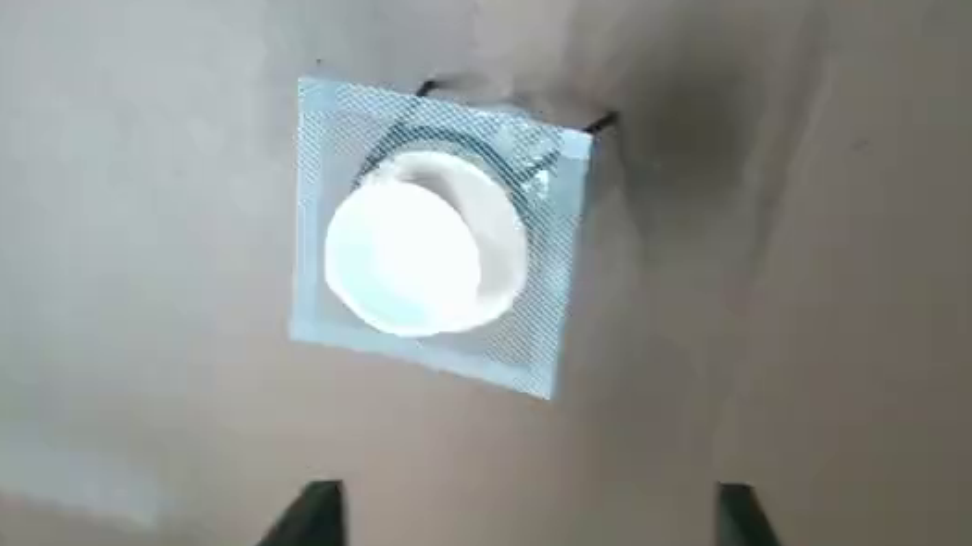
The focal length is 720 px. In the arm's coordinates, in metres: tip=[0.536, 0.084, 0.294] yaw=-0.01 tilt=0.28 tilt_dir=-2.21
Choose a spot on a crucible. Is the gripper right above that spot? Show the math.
Crucible: at (426, 254)
Where the gripper would land: (640, 180)
Error right in the picture: about -0.081 m
Error up in the picture: about -0.001 m
Picture right, in the arm's axes = (cos(yaw), sin(yaw)) = (cos(-0.01), sin(-0.01)) = (1.000, -0.010)
Picture up, in the arm's axes = (-sin(yaw), cos(yaw)) = (0.010, 1.000)
Move = error right * picture right + error up * picture up = -0.081 * (1.000, -0.010) + (-0.001) * (0.010, 1.000) = (-0.081, 0.000) m
Goal = tip + move = (0.536, 0.084) + (-0.081, 0.000) = (0.455, 0.084) m
Distance to move = sqrt((-0.081)^2 + 0.000^2) = 0.081 m
Lined up (within 0.02 m)? 0.081 >= 0.02, so no
